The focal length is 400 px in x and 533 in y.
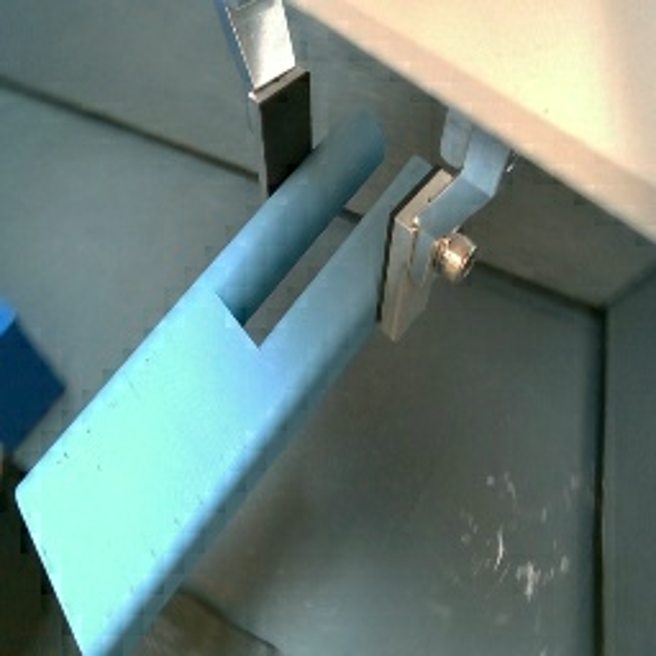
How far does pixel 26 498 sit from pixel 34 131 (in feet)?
1.119

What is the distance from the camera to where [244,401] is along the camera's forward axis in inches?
4.66

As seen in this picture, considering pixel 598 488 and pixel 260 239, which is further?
pixel 598 488

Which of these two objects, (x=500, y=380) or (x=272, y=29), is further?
(x=500, y=380)

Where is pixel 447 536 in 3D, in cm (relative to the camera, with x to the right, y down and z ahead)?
(6.1, 7.6, 19.3)

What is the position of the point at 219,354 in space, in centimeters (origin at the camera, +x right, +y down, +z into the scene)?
(-3.1, 0.6, 12.3)

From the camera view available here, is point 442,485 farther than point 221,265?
Yes

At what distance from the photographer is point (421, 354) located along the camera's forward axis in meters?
0.241

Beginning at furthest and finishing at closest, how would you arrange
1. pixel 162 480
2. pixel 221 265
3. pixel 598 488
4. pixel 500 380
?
pixel 500 380 > pixel 598 488 > pixel 221 265 > pixel 162 480

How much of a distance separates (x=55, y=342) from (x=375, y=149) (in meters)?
0.216

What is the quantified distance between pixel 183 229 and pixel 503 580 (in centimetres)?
25.8

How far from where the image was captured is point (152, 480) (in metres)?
0.111

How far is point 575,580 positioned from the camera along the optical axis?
0.183 meters

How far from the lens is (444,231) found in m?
0.105

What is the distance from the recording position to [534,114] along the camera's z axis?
6.4cm

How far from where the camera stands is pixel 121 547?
105 millimetres

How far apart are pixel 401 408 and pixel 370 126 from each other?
0.118 m

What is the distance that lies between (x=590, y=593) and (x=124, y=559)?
7.71 inches

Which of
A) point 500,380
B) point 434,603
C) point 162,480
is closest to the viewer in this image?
point 162,480

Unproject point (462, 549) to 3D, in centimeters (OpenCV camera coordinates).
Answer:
(6.8, 7.9, 18.9)

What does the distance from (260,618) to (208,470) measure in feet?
0.306

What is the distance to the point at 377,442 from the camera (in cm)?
21.5

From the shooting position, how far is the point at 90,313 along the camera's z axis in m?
0.257
